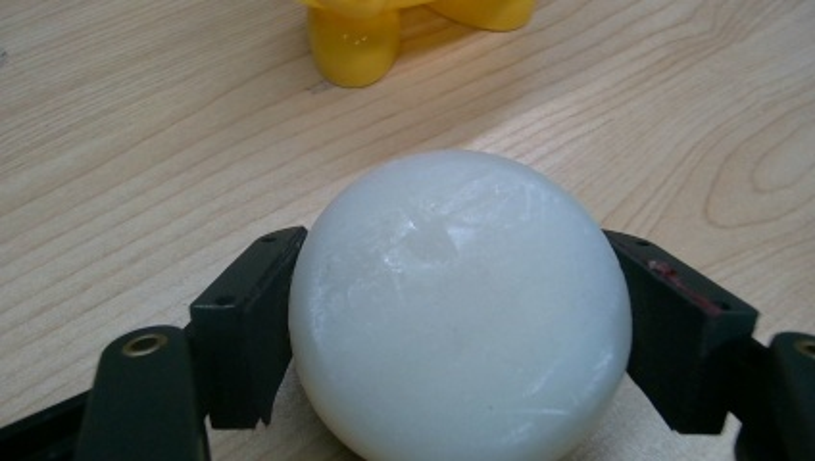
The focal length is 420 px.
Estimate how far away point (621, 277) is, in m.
0.079
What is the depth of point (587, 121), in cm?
13.9
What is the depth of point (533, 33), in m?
0.157
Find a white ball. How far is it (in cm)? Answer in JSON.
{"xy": [460, 314], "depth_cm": 7.0}
